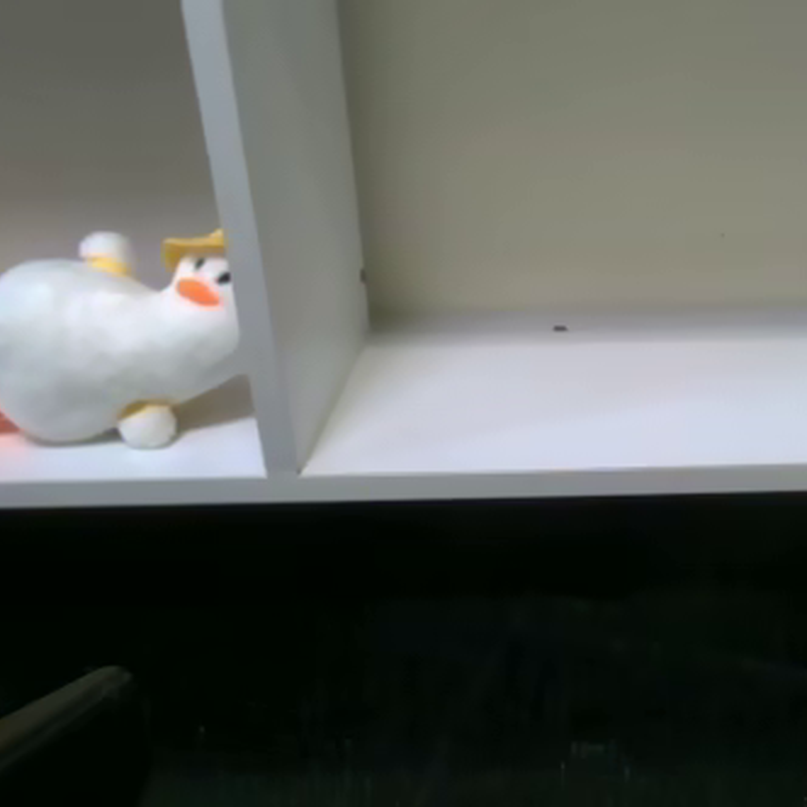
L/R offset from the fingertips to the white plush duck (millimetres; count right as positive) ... -175
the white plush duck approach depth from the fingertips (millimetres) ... 222
